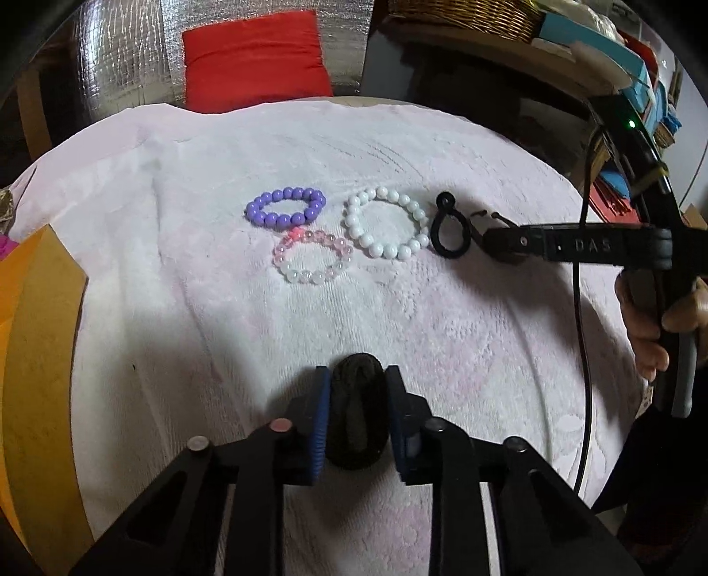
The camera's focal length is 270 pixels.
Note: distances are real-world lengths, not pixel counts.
Measure how far point (394, 118) and point (345, 98) are from each other.
27.2 centimeters
Measure how far point (280, 124) and point (425, 305) are from each other.
33.8 centimeters
Measure how far point (152, 414) and point (578, 397) are from each other.
26.1 centimeters
From where this photo was taken, how far away is point (394, 118)?
36.7 centimeters
